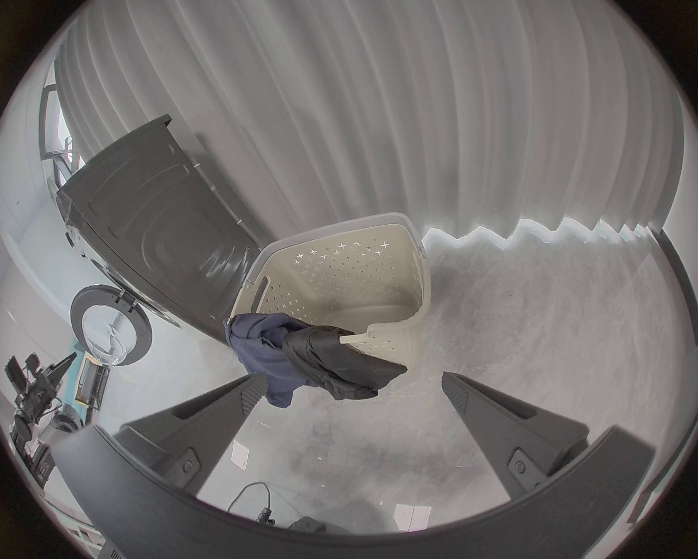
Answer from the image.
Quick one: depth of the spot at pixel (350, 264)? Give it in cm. 49.5 centimetres
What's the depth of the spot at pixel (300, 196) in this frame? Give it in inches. 26.8 inches
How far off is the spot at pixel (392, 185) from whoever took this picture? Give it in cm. 58.3 centimetres
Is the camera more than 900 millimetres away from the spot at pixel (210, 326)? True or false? false
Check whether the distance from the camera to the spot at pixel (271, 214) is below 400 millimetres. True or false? false
